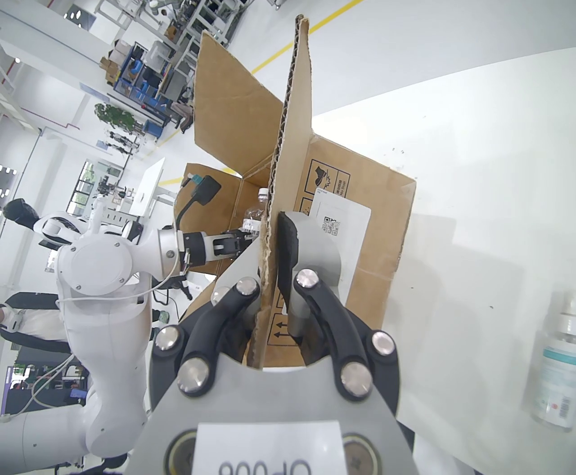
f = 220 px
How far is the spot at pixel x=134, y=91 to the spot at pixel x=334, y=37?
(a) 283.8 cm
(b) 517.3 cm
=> b
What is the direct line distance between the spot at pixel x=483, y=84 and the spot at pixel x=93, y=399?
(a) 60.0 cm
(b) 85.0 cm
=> b
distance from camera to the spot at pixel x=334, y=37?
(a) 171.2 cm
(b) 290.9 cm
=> a
